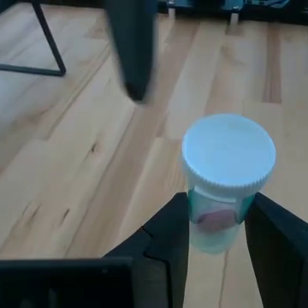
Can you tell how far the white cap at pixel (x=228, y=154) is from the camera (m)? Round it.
Roughly 0.07 m.
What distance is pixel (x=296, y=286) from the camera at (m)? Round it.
Roughly 0.06 m.
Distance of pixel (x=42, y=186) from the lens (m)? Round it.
Roughly 0.27 m.
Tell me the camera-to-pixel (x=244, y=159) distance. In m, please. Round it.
Roughly 0.07 m.
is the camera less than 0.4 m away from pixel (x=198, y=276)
Yes.
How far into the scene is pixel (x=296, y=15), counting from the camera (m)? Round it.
Roughly 0.43 m.
